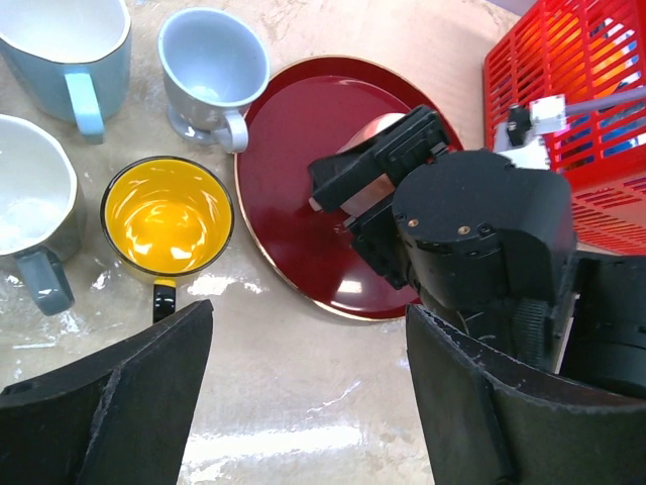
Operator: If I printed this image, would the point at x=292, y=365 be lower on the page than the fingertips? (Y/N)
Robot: Y.
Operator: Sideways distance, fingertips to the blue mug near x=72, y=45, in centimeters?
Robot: Probably 16.5 cm left.
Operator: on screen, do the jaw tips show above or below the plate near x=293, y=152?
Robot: The jaw tips appear below the plate near x=293, y=152 in the image.
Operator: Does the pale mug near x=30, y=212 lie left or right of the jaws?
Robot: Left!
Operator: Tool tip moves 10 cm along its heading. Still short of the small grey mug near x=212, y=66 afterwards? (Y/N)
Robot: Y.
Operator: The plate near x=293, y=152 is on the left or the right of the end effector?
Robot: Left, as far as I can tell.
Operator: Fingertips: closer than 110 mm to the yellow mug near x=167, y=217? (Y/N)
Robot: N.
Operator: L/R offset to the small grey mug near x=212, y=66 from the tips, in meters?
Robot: Just about 0.094 m left.
